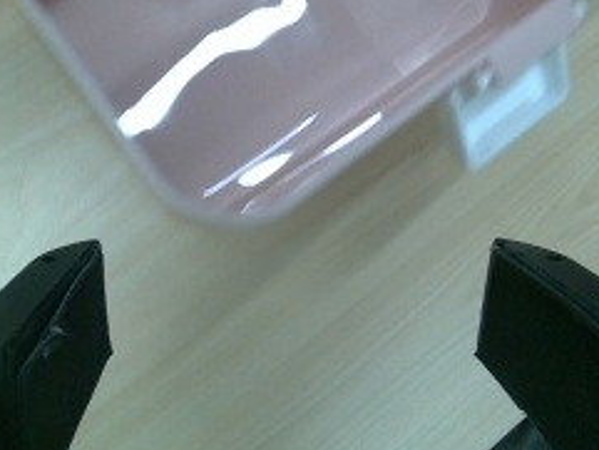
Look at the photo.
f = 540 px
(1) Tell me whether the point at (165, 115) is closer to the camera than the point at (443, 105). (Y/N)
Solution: N.
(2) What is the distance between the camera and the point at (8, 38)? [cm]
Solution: It's roughly 23.5 cm from the lens.
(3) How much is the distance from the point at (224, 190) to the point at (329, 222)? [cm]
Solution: About 5.5 cm, straight-line.
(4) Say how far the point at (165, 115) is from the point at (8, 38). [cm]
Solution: Looks like 7.9 cm.
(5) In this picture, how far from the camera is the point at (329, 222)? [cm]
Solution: I'd estimate 27.3 cm.
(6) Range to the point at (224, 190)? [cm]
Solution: It's about 26.1 cm away.
